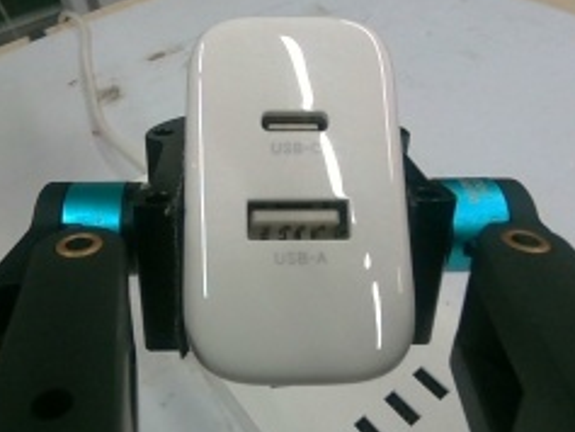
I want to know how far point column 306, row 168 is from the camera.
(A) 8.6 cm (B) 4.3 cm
A
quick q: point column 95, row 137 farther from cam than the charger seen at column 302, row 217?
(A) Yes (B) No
A
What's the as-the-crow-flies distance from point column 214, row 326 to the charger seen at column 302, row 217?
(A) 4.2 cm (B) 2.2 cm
B
